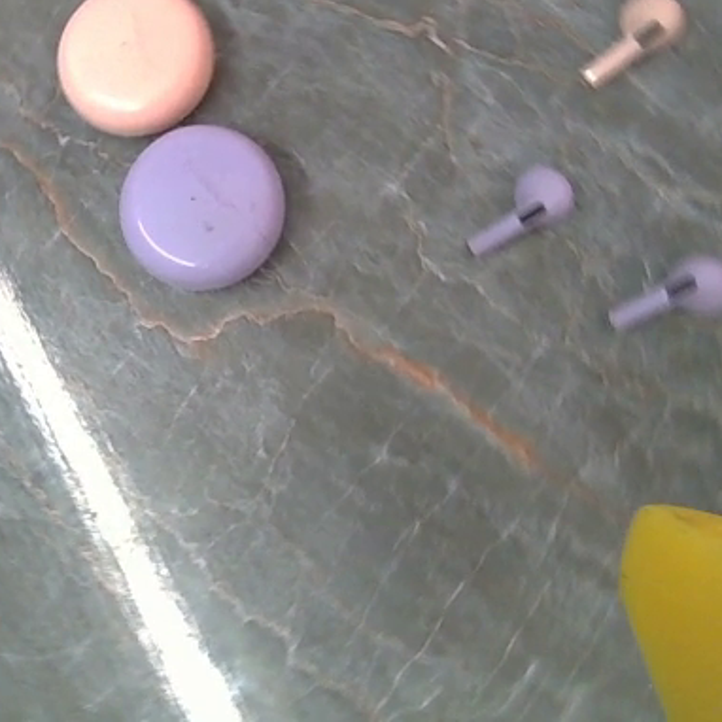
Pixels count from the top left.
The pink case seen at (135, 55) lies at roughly 224 mm from the camera.
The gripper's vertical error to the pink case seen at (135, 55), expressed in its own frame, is 31 mm up.
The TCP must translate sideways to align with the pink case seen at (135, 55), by 36 mm to the left.
